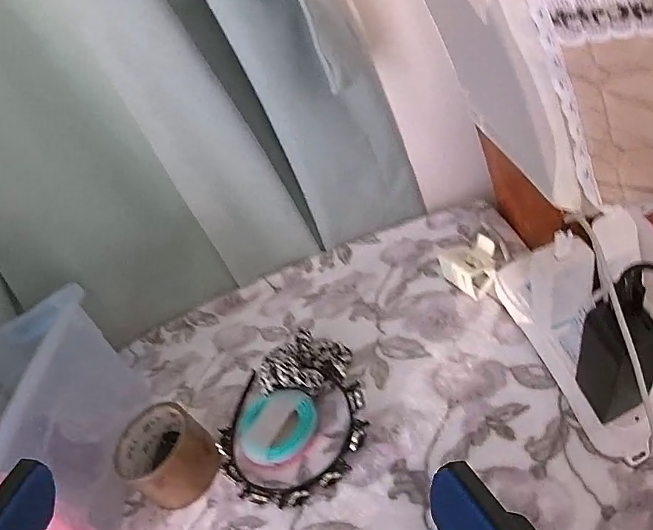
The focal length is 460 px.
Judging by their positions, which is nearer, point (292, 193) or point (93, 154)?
point (93, 154)

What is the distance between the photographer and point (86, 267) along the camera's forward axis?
19.12 inches

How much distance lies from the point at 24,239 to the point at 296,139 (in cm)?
32.5

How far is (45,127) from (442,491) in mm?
467

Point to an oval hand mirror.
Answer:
[293,437]

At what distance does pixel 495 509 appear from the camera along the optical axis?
8.2 cm

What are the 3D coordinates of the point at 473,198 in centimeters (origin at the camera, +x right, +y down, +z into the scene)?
(17.8, -8.2, 52.7)

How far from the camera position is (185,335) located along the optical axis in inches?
21.82

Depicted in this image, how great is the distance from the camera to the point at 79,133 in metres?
0.402

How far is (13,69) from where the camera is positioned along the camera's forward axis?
1.133ft

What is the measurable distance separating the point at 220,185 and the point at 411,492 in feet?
1.118

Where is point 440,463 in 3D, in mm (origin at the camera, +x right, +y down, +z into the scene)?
(83, 132, 286)

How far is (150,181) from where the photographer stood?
1.488 feet

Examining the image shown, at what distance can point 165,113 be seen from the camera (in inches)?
15.79

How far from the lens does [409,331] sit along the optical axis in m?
0.402

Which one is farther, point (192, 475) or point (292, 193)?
point (292, 193)

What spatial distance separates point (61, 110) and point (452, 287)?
42.0 centimetres

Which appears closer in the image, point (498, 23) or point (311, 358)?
point (498, 23)

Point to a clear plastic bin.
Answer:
(53, 370)
